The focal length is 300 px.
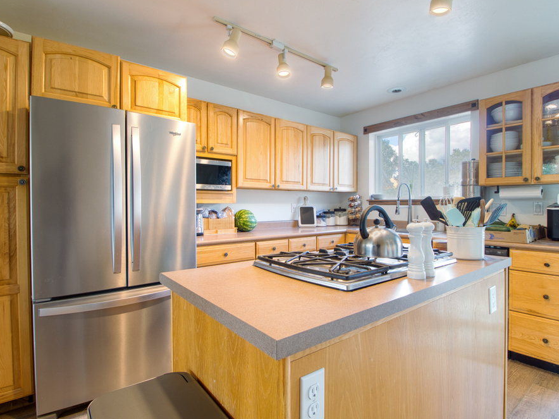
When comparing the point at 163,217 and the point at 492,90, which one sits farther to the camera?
the point at 492,90

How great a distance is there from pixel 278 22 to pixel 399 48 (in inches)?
40.2

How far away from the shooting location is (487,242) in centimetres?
242

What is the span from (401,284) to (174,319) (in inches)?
34.4

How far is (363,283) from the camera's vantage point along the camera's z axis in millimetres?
900

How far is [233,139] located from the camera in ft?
9.47

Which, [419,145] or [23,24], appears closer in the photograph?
[23,24]

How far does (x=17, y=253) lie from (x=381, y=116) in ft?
12.4

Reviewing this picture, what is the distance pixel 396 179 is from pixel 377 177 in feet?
0.85

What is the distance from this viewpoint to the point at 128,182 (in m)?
1.86

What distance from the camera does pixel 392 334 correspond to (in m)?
0.85

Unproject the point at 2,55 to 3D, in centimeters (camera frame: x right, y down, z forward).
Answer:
(-159, -88, 172)

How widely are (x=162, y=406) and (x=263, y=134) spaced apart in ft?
8.71

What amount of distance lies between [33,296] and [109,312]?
15.2 inches

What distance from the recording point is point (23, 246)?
1.77 m

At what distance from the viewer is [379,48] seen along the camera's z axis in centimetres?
235

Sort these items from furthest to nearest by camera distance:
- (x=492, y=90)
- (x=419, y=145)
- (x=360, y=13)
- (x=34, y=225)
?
(x=419, y=145) > (x=492, y=90) > (x=360, y=13) > (x=34, y=225)

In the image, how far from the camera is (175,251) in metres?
2.05

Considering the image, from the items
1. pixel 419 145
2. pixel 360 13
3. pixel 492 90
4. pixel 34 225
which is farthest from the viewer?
pixel 419 145

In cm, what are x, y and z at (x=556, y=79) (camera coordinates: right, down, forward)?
(237, -111, 248)

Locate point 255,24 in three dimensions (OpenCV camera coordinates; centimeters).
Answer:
(-17, -128, 202)

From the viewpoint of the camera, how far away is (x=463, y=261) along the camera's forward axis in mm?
1329

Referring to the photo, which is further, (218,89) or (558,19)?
(218,89)
